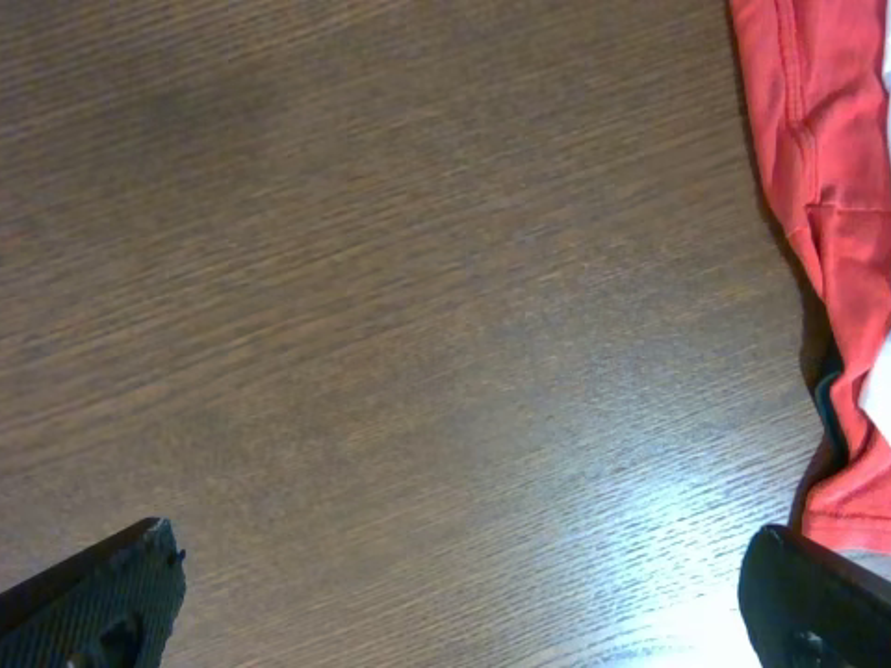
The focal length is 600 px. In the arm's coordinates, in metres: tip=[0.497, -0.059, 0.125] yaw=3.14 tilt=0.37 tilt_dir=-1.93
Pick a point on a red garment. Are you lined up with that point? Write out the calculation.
Red garment: at (810, 39)
Where the gripper would land: (414, 397)
Error right in the image: about 0.148 m
Error up in the image: about 0.134 m
Image right, in the arm's axes = (cos(yaw), sin(yaw)) = (cos(3.14), sin(3.14)) = (-1.000, 0.002)
Image up, in the arm's axes = (-sin(yaw), cos(yaw)) = (-0.002, -1.000)
Move = error right * image right + error up * image up = 0.148 * (-1.000, 0.002) + 0.134 * (-0.002, -1.000) = (-0.148, -0.134) m
Target = tip + move = (0.497, -0.059) + (-0.148, -0.134) = (0.349, -0.193) m
Distance to move = sqrt((-0.148)^2 + (-0.134)^2) = 0.200 m
Lined up (within 0.02 m)? 0.200 >= 0.02, so no
